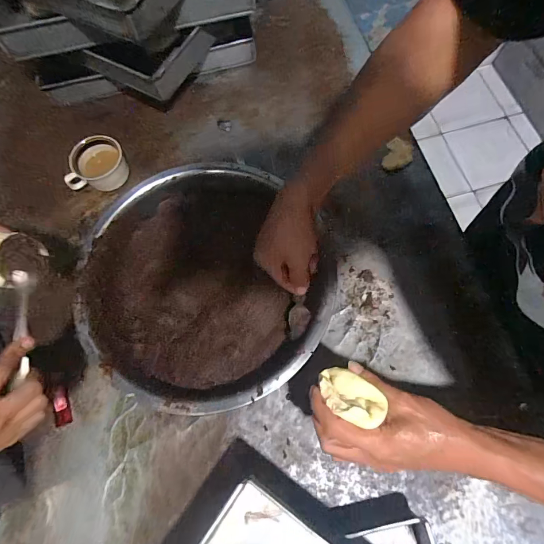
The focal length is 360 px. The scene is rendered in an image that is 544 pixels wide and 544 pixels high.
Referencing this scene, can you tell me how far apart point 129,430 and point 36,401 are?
0.194m

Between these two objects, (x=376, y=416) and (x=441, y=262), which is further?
(x=441, y=262)

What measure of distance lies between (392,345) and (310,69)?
572 mm

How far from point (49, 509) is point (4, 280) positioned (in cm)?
35.6

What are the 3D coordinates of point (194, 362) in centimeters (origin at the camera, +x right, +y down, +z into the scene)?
(-10.7, 12.5, 49.3)

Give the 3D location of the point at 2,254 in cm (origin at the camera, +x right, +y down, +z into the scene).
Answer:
(-27.0, -1.7, 35.7)

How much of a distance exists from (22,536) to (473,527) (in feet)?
2.019

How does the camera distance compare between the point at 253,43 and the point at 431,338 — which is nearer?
the point at 431,338

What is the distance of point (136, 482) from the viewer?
19.99 inches

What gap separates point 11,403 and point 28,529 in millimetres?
275

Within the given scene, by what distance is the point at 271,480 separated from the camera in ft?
1.648

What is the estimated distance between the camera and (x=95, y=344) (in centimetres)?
46.5

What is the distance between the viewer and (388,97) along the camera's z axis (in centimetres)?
35.5

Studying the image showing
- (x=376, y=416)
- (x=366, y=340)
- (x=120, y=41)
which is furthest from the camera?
(x=120, y=41)

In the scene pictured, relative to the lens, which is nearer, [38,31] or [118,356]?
[118,356]

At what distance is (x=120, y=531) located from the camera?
49.0 centimetres

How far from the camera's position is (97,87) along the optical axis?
2.392 feet

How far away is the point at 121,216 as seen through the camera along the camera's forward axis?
20.74 inches

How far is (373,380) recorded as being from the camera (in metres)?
0.370

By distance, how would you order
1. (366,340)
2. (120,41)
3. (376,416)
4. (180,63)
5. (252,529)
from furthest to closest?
(180,63)
(120,41)
(366,340)
(252,529)
(376,416)

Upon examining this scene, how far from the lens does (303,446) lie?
517 mm

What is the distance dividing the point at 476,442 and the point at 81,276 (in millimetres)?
503

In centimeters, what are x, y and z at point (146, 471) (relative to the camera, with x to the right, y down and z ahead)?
(-18.0, 28.6, 51.1)
